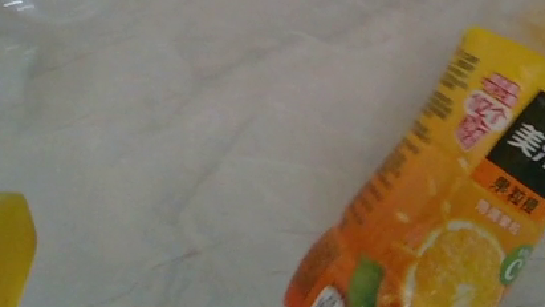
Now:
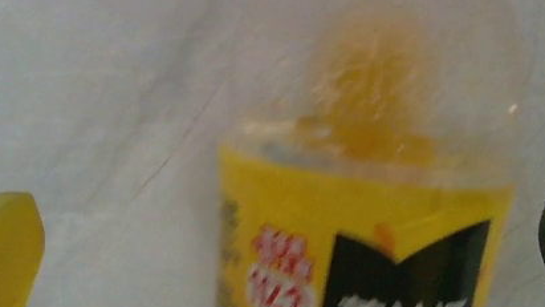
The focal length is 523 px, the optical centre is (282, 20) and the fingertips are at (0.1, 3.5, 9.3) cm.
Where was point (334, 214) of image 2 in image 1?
[543, 81]
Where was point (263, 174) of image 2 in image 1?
[505, 48]
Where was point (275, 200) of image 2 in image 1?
[508, 62]
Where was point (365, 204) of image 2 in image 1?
out of view
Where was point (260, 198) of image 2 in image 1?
[497, 59]
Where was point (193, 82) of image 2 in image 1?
out of view
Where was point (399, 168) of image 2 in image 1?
out of view
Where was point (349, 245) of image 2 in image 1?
out of view
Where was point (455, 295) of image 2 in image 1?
out of view
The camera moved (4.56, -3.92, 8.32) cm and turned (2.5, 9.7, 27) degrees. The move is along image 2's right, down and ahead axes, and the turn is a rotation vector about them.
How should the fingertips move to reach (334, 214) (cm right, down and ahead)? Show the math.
In image 1: (543, 81)
Lens distortion: small
Corrected for the turn = (543, 81) rotated by (-2.5, -9.7, -27) degrees = (447, 1)
Disparity in y = 1 − 214 = -213 px
Pixels from centre = 1 − 20 = -19 px
Depth = (focal length × move down − pixels from centre × move ahead) / disparity = (523 × (-3.92) − (-19) × 8.32) / (-213) = (-2050.16 − (-158.08)) / (-213) = -1892.08 / (-213) = 8.9 cm
Right of the camera = (x − centre x) × depth / focal length = (334 − 282) × 8.9 / 523 = 0.9 cm
Down from the camera = (y − centre y) × depth / focal length = (214 − 20) × 8.9 / 523 = 3.3 cm
Offset = (right, down, depth) − fingertips = (0.9, 3.3, 8.9) − (0.1, 3.5, 9.3) = (0.8, -0.2, -0.4) cm
Between the fingers? yes
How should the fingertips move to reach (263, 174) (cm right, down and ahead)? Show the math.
In image 1: (505, 48)
Lens distortion: small
Corrected for the turn = (505, 48) rotated by (-2.5, -9.7, -27) degrees = (404, -11)
Disparity in y = -11 − 174 = -185 px
Pixels from centre = -11 − 20 = -31 px
Depth = (focal length × move down − pixels from centre × move ahead) / disparity = (523 × (-3.92) − (-31) × 8.32) / (-185) = (-2050.16 − (-257.92)) / (-185) = -1792.24 / (-185) = 9.7 cm
Right of the camera = (x − centre x) × depth / focal length = (263 − 282) × 9.7 / 523 = -0.4 cm
Down from the camera = (y − centre y) × depth / focal length = (174 − 20) × 9.7 / 523 = 2.9 cm
Offset = (right, down, depth) − fingertips = (-0.4, 2.9, 9.7) − (0.1, 3.5, 9.3) = (-0.5, -0.6, 0.4) cm
Between the fingers? maybe
